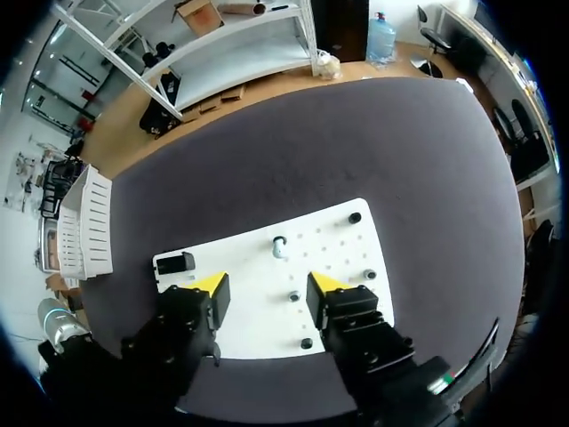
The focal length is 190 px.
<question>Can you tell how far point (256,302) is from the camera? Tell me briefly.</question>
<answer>The depth of point (256,302) is 19.1 cm.</answer>
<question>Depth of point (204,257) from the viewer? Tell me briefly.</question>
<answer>The range from the camera to point (204,257) is 21.6 cm.</answer>
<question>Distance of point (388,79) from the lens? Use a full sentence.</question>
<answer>From the look of it, point (388,79) is 21.3 cm from the camera.</answer>
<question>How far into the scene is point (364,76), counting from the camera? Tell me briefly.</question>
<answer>Looking through the camera, point (364,76) is about 102.3 cm away.</answer>
